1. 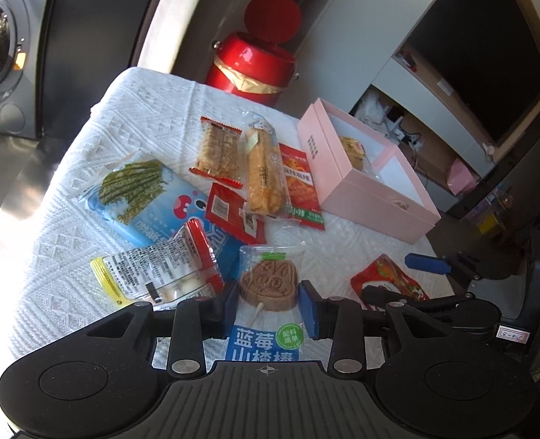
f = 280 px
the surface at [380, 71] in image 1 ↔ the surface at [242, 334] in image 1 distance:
152.9 cm
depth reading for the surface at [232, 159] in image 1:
27.7 cm
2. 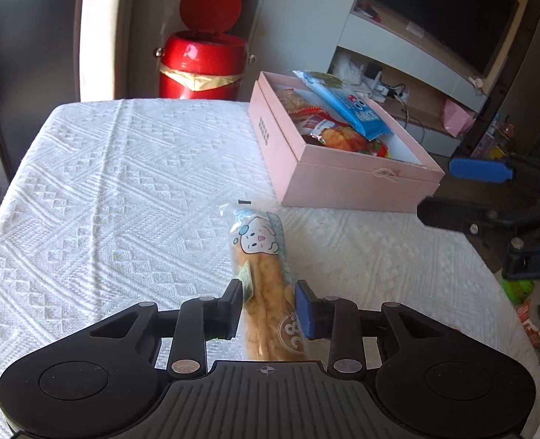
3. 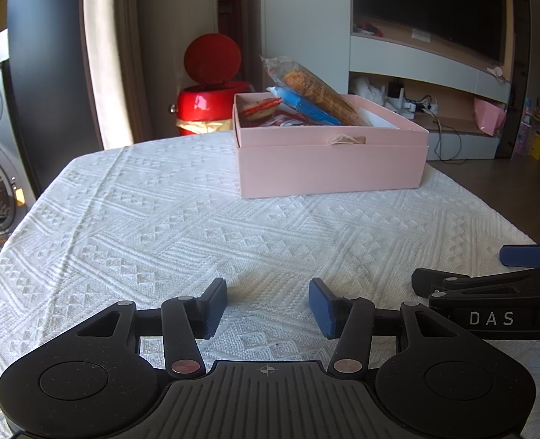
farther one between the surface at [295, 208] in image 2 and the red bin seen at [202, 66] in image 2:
the red bin seen at [202, 66] in image 2
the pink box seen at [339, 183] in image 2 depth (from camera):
25.5 cm
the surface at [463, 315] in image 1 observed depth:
17.3 cm
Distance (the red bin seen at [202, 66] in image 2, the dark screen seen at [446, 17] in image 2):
181.3 cm
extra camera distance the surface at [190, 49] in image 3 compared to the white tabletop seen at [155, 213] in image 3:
53.7 cm
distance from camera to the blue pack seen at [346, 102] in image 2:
32.3 cm
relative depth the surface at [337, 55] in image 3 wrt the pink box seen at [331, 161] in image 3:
92.3 cm
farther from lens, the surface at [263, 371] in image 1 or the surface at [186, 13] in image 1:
the surface at [186, 13] in image 1
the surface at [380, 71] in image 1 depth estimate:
124.4 cm
